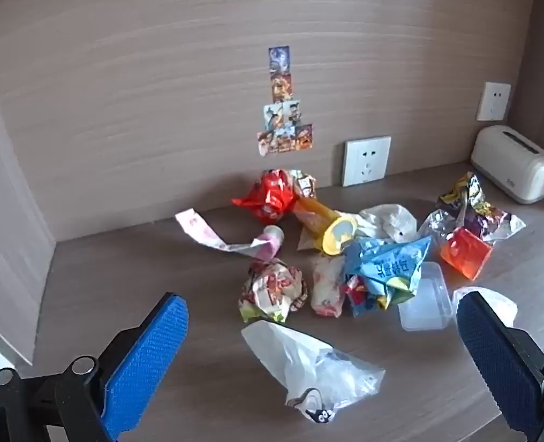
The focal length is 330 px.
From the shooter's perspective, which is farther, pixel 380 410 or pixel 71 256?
pixel 71 256

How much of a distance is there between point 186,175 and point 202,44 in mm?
187

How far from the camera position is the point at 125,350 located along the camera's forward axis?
0.079 m

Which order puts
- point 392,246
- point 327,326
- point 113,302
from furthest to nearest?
point 113,302 > point 327,326 > point 392,246

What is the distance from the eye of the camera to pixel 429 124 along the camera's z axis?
515 millimetres

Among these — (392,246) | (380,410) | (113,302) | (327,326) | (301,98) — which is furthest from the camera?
(301,98)

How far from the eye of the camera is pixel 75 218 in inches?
17.81

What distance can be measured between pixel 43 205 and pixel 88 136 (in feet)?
0.474

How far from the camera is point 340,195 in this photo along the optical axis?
52.8 centimetres

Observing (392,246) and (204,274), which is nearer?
(392,246)

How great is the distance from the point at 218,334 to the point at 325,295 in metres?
0.126

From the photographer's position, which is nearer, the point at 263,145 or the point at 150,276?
the point at 150,276

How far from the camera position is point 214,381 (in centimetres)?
30.2

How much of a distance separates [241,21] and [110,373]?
393mm

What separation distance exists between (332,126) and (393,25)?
0.595 ft

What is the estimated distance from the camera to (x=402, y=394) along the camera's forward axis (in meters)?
0.272

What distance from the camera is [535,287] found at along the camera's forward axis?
0.343 meters

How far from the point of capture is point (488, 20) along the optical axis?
1.304 ft

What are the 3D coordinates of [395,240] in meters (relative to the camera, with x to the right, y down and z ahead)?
(0.163, 0.027, 0.413)

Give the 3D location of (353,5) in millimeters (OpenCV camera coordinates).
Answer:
(99, -287, 359)

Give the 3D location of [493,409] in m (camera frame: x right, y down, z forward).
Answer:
(0.214, 0.197, 0.237)

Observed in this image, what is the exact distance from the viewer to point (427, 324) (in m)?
0.329

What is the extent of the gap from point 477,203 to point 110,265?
1.755 feet
